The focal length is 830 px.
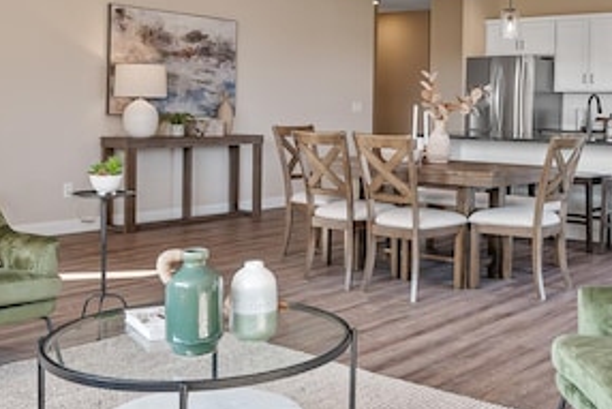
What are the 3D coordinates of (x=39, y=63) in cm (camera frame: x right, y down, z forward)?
(-213, -116, 691)

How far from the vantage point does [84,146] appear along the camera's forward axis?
7.31m

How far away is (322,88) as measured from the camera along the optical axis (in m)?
9.37

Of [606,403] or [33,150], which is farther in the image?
[33,150]

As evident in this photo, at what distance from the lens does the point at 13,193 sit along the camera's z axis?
6.91 meters

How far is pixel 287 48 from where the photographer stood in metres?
8.93

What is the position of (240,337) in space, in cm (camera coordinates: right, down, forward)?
(-18, 39, 252)

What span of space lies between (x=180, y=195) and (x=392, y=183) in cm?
373

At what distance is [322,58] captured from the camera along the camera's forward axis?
933 centimetres

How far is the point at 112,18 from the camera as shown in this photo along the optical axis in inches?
288

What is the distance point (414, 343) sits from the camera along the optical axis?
3915 millimetres

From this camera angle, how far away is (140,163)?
25.5 ft

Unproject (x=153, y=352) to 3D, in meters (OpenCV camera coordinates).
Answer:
(-0.43, 0.42, 2.52)

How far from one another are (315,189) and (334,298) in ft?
2.61

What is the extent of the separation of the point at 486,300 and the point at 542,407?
1669mm

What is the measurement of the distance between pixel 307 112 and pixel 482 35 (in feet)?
7.84

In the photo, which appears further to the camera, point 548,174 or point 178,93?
point 178,93

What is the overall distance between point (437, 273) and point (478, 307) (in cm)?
90

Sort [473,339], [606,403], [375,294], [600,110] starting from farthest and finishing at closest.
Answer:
[600,110] > [375,294] > [473,339] > [606,403]

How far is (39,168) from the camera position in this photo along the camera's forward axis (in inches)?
277

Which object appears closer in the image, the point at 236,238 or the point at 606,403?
the point at 606,403

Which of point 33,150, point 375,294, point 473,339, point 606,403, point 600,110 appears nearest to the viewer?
point 606,403

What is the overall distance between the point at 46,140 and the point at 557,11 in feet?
19.1
